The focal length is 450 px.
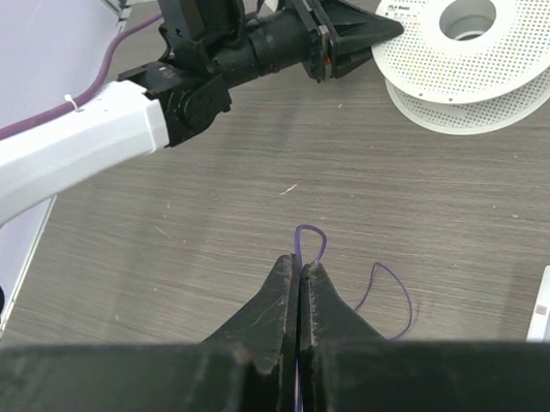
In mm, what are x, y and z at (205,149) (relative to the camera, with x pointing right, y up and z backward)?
(-97, 80, -642)

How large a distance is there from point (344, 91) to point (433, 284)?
0.877ft

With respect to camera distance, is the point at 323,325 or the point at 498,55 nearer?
the point at 323,325

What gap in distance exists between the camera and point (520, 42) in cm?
40.6

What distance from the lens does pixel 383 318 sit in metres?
0.446

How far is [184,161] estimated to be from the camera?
652 millimetres

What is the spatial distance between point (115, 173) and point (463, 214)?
519 millimetres

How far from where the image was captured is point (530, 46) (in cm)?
39.9

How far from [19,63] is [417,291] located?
2.428ft

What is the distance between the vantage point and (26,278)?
727 mm

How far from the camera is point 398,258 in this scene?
1.508 ft

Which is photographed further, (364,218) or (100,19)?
(100,19)

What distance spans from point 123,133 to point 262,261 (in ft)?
0.731

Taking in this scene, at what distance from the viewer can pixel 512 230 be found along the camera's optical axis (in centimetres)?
41.5

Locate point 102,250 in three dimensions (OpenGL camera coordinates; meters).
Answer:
(-0.249, -0.065, -0.669)

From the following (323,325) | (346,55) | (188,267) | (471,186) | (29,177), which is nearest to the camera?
(323,325)

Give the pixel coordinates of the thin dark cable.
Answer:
(298,243)

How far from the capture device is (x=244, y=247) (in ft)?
1.821
